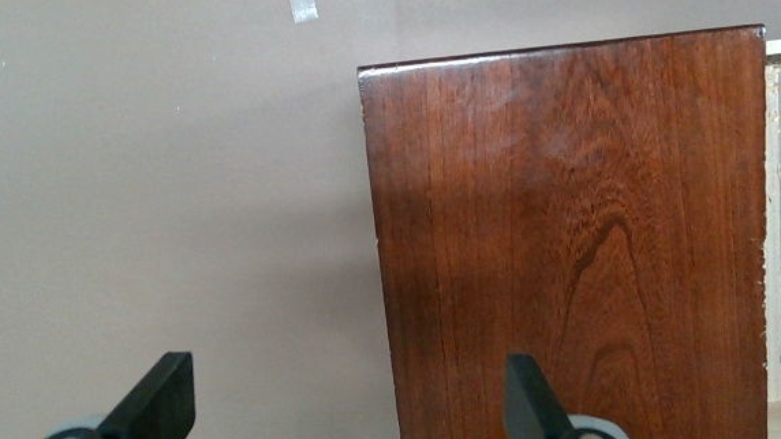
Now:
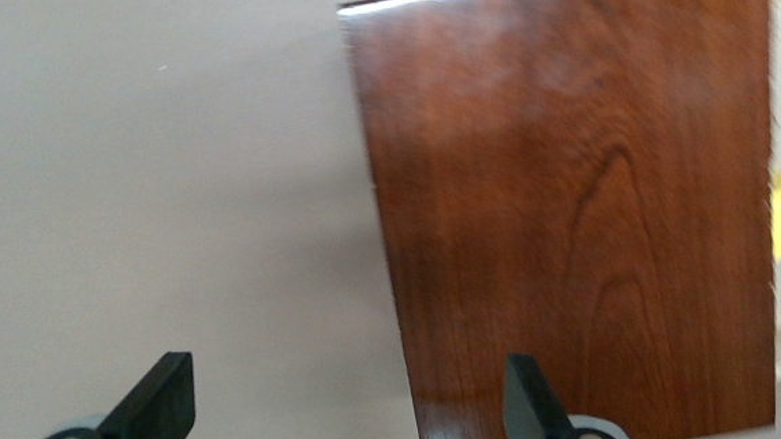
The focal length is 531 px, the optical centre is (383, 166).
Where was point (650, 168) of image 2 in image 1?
[646, 239]
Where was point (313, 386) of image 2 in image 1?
[300, 434]
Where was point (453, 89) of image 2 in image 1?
[460, 152]
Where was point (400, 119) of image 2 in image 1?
[407, 178]
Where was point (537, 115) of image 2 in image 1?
[539, 182]
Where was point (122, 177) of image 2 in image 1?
[128, 211]
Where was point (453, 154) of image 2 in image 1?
[457, 215]
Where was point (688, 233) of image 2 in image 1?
[682, 306]
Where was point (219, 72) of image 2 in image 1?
[232, 116]
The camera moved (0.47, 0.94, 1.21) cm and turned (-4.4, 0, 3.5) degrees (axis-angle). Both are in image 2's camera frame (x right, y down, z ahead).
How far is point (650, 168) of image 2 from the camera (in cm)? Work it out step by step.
In image 1: (646, 239)
Lens distortion: small
Without the rotation = (646, 239) rotated by (4.4, 0, -3.5) degrees = (647, 182)
Shift in y = 182 − 168 = 14 px
Pixels from centre = 182 − 166 = 16 px
Depth = (focal length × move down − pixels from centre × move ahead) ÷ shift = (531 × 0.94 − 16 × 1.21) ÷ 14 = (499.14 − 19.36) ÷ 14 = 479.78 ÷ 14 = 34.3 cm
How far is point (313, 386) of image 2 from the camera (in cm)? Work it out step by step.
In image 1: (300, 434)
Lens distortion: small
Without the rotation = (300, 434) rotated by (4.4, 0, -3.5) degrees = (318, 389)
Shift in x = 318 − 313 = 5 px, too small to triangulate
Estimated depth ≈ 60.4 cm
